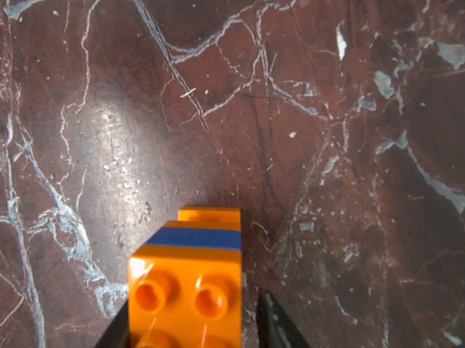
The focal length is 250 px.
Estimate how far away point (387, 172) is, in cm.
12.4
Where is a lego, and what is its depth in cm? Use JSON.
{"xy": [184, 269], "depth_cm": 7.0}
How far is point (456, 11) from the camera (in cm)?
11.8
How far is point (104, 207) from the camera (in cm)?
14.7
